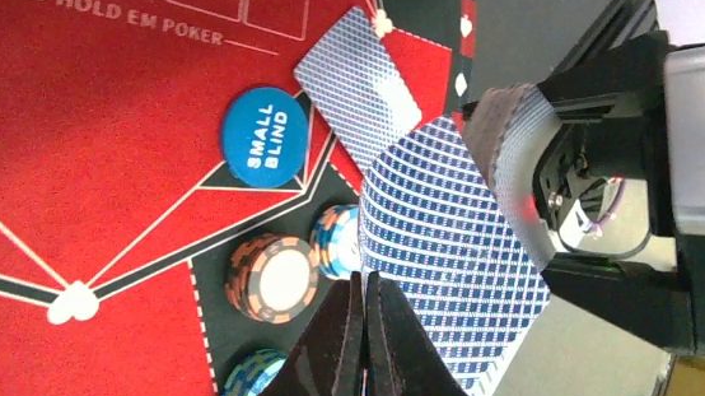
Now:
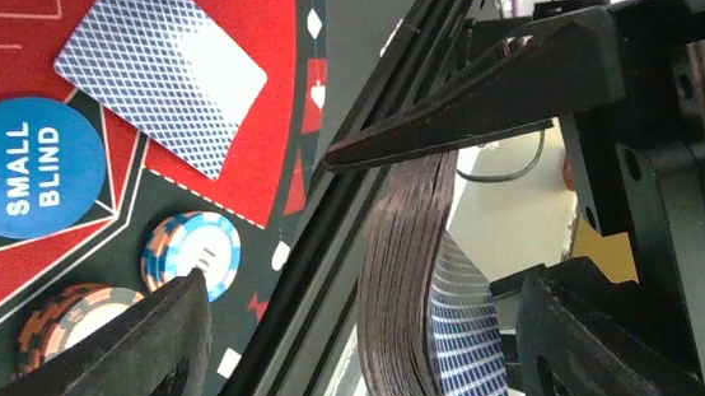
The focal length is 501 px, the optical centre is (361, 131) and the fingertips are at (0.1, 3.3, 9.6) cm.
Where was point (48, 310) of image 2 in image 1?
[255, 242]
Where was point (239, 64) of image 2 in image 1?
[405, 101]
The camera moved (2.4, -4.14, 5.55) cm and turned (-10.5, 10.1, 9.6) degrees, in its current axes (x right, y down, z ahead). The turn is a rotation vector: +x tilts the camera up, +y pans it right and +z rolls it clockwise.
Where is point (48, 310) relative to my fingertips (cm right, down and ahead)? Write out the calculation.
Same point in image 1: (255, 242)
Lens distortion: small
With the camera's turn undone = (255, 242) rotated by (10.5, -10.1, -9.6) degrees = (176, 176)
Disparity in y = 176 - 310 = -134 px
Pixels from centre = 176 - 131 = 45 px
Depth = (focal length * move down - pixels from centre * move ahead) / disparity = (501 * (-4.14) - 45 * 5.55) / (-134) = (-2074.14 - 249.75) / (-134) = -2323.89 / (-134) = 17.3 cm
Right of the camera ~ -11.0 cm
Down from the camera ~ 6.2 cm
From the fingertips = (right, down, depth) - fingertips = (-11.0, 6.2, 17.3) - (0.1, 3.3, 9.6) = (-11.1, 2.9, 7.7) cm
Between the fingers? no
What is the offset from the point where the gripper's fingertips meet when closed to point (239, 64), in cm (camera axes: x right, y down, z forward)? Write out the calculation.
Same point in image 1: (405, 101)
Lens distortion: small
With the camera's turn undone = (405, 101) rotated by (10.5, -10.1, -9.6) degrees = (303, 7)
Disparity in x = 303 - 239 = 64 px
Pixels from centre = 303 - 361 = -58 px
Depth = (focal length * move right - pixels from centre * move ahead) / disparity = (501 * 2.4 - (-58) * 5.55) / 64 = (1202.4 - (-321.9)) / 64 = 1524.3 / 64 = 23.8 cm
Right of the camera = (x - centre x) * depth / focal length = (239 - 361) * 23.8 / 501 = -5.8 cm
Down from the camera = (y - centre y) * depth / focal length = (64 - 131) * 23.8 / 501 = -3.2 cm
From the fingertips = (right, down, depth) - fingertips = (-5.8, -3.2, 23.8) - (0.1, 3.3, 9.6) = (-5.9, -6.5, 14.2) cm
Between the fingers? no
